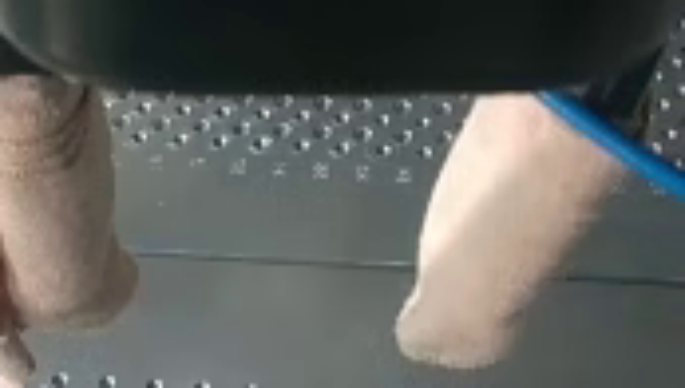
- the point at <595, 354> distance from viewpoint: 52.9 cm
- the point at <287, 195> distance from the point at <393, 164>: 5.6 cm
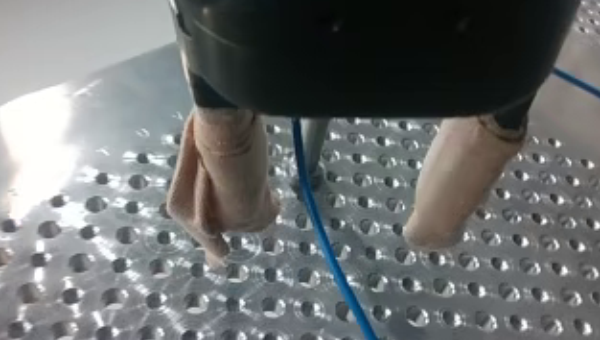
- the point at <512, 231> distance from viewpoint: 26.7 cm
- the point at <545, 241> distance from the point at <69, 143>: 22.0 cm
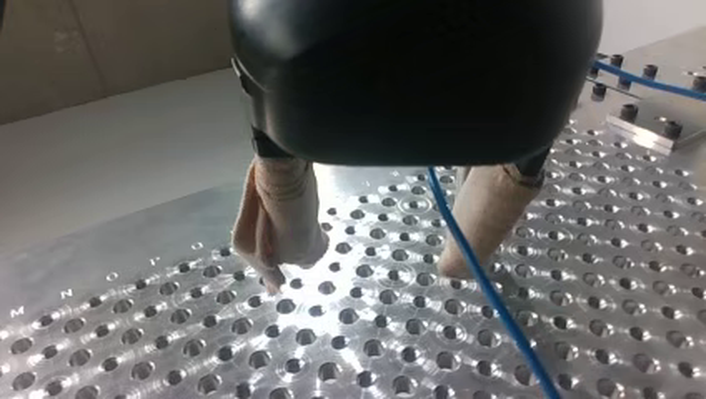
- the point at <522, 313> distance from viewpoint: 21.1 cm
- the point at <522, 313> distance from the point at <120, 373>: 16.2 cm
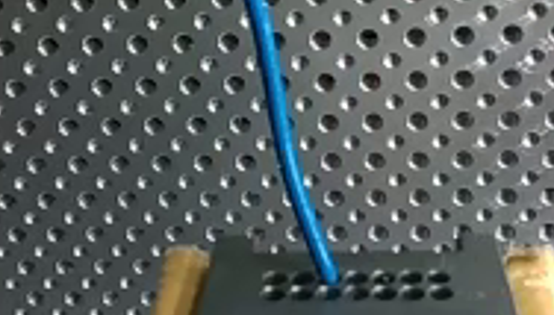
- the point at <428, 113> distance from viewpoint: 38.5 cm
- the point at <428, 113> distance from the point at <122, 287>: 18.5 cm
